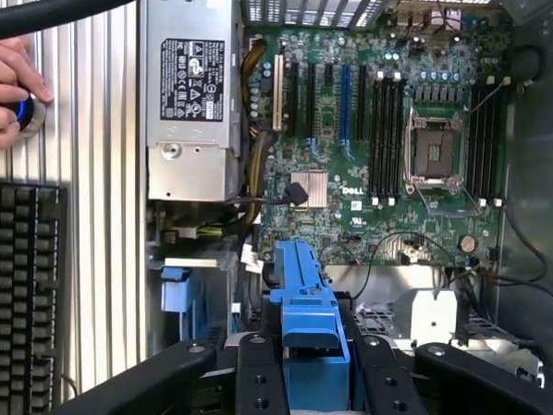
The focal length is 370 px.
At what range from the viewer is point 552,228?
1.246 ft

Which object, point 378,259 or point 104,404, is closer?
point 104,404

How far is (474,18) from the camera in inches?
17.29

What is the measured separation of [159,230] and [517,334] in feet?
1.413

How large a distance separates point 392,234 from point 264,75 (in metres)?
0.252

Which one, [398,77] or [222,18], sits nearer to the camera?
[222,18]

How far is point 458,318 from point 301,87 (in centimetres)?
32.0

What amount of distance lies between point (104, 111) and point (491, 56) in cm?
49.3

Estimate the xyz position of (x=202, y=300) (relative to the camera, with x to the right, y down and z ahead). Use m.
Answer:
(-0.078, 0.100, 0.387)

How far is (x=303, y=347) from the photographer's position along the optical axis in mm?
108

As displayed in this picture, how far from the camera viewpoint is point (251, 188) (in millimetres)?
373

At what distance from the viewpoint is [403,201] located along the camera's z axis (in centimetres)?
46.2

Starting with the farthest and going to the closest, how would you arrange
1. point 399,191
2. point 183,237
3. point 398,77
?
point 399,191, point 398,77, point 183,237

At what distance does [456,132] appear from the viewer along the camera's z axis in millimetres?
456

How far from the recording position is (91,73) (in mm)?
458

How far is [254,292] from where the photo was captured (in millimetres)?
452

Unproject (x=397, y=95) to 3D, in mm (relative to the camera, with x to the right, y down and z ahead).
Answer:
(149, -138, 448)
